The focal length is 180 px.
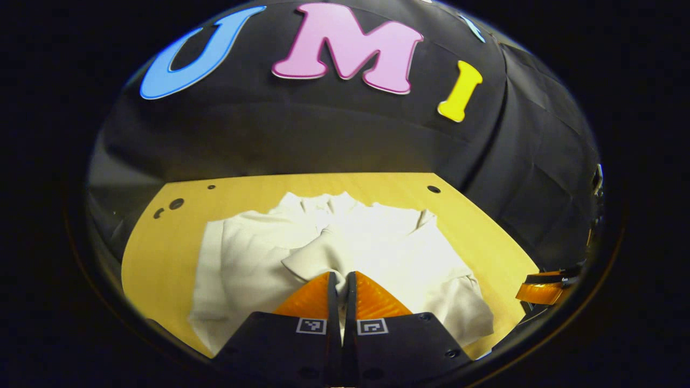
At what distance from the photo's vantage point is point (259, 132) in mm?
363

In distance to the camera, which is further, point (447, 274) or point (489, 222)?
point (489, 222)

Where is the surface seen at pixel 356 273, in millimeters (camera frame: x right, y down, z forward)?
(10, 72, 132)

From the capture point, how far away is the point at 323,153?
1.564ft

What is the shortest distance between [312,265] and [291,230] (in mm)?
193

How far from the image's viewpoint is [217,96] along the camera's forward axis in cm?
24.0

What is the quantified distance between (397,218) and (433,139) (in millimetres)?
392

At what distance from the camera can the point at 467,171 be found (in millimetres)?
721

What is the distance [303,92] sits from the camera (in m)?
0.32

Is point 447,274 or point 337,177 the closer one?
point 447,274

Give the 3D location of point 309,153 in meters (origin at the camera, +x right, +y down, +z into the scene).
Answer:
(-0.096, -0.144, 0.465)

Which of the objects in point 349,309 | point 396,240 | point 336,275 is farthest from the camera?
point 396,240

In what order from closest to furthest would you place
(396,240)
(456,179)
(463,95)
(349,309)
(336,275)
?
(349,309)
(336,275)
(396,240)
(463,95)
(456,179)

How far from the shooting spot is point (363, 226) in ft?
1.19

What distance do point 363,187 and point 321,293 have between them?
17.61 inches

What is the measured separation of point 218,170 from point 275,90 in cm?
31.3

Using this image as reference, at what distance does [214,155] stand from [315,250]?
43.8 cm

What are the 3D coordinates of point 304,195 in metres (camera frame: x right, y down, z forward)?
(-0.101, -0.007, 0.439)

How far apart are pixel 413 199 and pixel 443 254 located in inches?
9.62

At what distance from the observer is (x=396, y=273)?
0.833 ft

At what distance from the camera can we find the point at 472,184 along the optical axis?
2.327 ft

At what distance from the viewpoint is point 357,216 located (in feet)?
1.26

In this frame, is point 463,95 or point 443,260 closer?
point 443,260
